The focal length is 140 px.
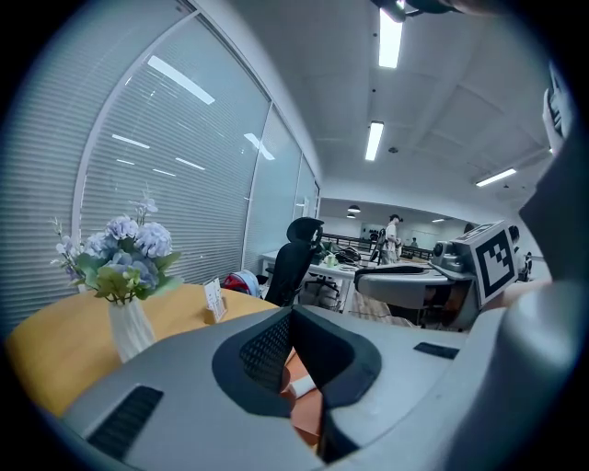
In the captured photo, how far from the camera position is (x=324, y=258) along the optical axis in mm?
1539

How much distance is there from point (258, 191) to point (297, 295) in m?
0.994

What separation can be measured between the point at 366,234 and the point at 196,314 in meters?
4.710

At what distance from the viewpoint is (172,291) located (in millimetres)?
472

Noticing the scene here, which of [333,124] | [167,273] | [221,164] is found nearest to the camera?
[167,273]

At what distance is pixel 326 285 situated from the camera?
2478 mm

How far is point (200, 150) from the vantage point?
662 millimetres

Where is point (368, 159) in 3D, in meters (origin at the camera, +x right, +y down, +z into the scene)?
(1.723, -1.778, 2.786)

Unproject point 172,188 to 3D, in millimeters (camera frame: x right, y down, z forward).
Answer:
(-638, -249, 568)

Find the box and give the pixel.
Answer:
[307,414]

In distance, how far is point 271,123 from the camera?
1.267m

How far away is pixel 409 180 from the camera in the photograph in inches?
121.35

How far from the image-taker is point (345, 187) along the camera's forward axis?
148.64 inches

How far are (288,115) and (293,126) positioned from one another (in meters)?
0.185

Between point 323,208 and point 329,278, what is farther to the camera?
point 323,208

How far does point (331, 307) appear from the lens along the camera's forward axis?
5.935 ft

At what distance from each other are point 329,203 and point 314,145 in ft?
6.829

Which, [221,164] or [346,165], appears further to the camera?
[346,165]
